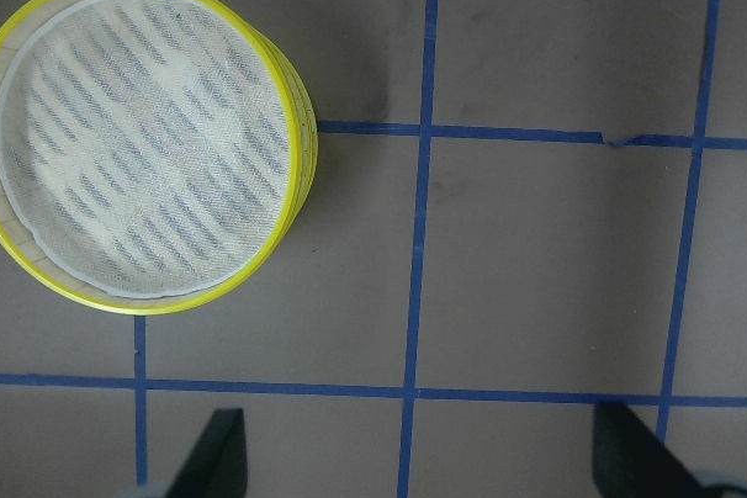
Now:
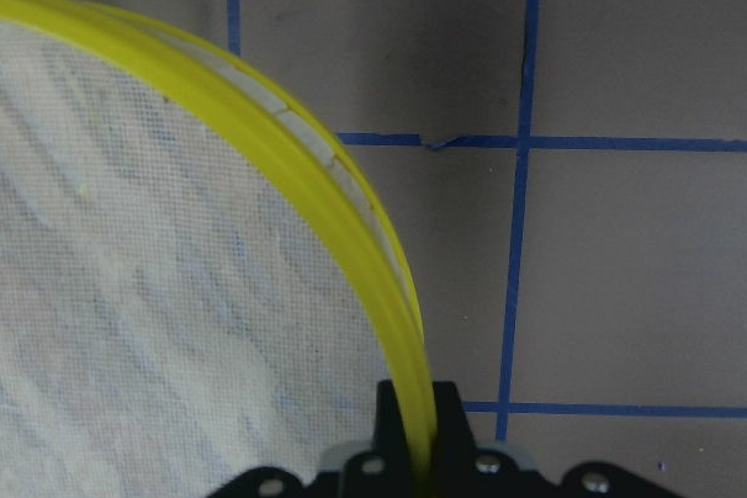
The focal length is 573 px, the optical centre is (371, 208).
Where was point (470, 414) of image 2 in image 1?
[634, 407]
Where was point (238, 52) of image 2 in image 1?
[433, 48]
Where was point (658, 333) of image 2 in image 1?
out of view
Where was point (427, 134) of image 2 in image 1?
[609, 133]
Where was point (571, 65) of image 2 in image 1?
[745, 71]
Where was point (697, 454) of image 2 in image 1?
out of view
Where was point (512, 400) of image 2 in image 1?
[674, 393]
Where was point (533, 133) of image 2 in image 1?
[707, 134]
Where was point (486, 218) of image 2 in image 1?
[659, 215]
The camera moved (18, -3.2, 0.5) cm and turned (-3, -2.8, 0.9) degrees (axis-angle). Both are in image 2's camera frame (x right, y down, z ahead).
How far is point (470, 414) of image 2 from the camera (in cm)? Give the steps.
In image 1: (634, 407)
Lens distortion: small
Corrected for the turn = (634, 407) rotated by (3, 2.8, -0.9) degrees = (667, 374)
Disparity in x = 667 - 470 = 197 px
Pixels from centre = 667 - 371 = 296 px
Depth = (focal length * move right - pixels from centre * move ahead) / disparity = (573 * 18 - 296 * 0.5) / 197 = (10314 - 148) / 197 = 10166 / 197 = 51.6 cm
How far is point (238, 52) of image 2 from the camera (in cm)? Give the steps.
In image 1: (433, 48)
Lens distortion: small
Corrected for the turn = (433, 48) rotated by (3, 2.8, -0.9) degrees = (460, 13)
Disparity in x = 460 - 238 = 222 px
Pixels from centre = 460 - 371 = 89 px
Depth = (focal length * move right - pixels from centre * move ahead) / disparity = (573 * 18 - 89 * 0.5) / 222 = (10314 - 44.5) / 222 = 10269.5 / 222 = 46.3 cm
